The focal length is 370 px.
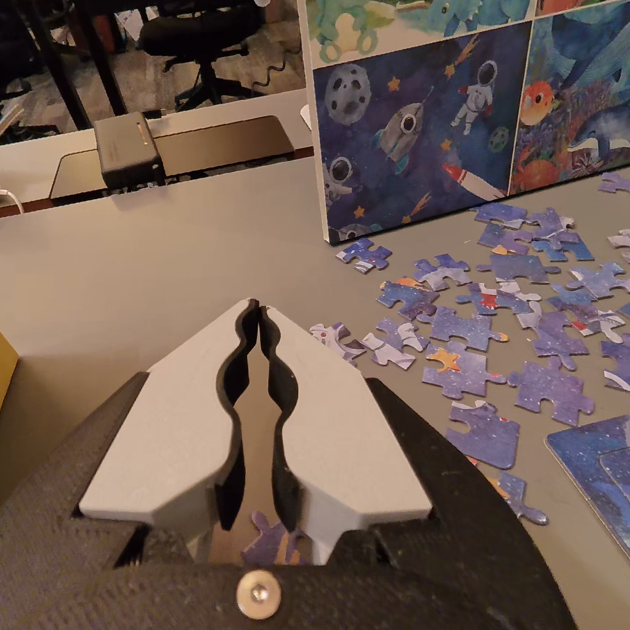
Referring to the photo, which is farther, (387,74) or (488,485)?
(387,74)

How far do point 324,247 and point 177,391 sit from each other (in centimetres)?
22.2

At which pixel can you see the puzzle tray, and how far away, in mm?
(608, 498), 174 mm

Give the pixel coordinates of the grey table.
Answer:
[158,264]

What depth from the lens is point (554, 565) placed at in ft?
0.513

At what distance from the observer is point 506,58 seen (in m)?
0.279

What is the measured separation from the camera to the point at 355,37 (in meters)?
0.239

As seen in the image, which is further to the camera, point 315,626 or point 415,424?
point 415,424

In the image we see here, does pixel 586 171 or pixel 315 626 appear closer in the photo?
pixel 315 626

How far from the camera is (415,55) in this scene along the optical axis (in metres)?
0.257

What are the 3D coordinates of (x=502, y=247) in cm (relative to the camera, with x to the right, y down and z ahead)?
(12.9, -4.5, 29.0)

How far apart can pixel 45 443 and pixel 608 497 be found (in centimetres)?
27.6

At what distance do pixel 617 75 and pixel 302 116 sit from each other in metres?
0.275

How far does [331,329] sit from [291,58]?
3.163 m

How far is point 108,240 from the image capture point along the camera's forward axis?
30.3 cm

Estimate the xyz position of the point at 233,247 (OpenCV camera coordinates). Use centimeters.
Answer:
(-6.8, -5.2, 29.4)

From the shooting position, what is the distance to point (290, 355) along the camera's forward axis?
0.103m

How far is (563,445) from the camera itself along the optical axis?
0.625ft

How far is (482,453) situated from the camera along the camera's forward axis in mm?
186
